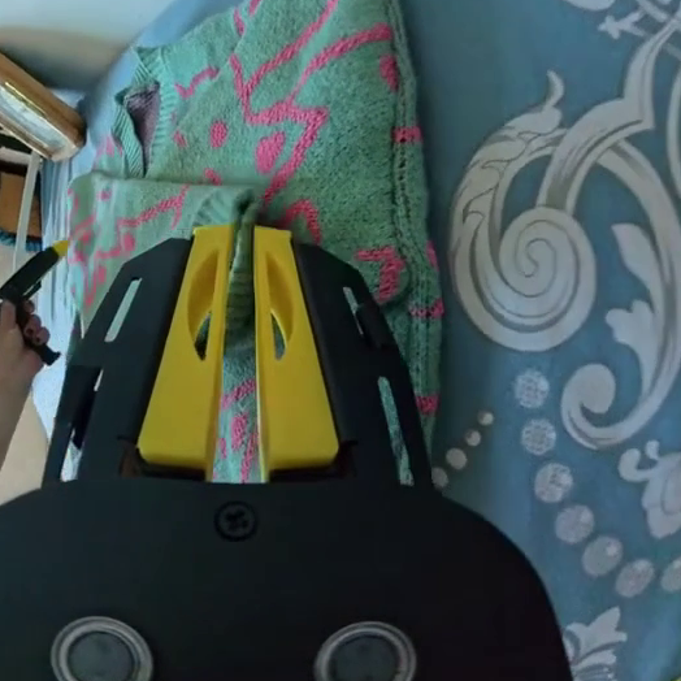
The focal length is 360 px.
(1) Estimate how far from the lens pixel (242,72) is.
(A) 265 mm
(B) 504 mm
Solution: A
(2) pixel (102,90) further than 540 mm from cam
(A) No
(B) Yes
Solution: B
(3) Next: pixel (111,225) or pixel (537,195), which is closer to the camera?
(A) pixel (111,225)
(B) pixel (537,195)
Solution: B
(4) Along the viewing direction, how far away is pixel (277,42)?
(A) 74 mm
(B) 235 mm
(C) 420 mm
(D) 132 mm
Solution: B
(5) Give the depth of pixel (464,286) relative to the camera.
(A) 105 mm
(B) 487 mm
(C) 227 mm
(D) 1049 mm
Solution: C
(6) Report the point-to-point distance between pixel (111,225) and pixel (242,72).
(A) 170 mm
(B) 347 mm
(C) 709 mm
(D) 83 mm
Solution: B
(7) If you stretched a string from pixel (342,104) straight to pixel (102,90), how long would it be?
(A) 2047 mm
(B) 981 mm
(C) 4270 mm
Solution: B
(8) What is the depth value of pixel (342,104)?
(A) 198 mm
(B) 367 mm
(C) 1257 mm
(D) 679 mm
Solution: A
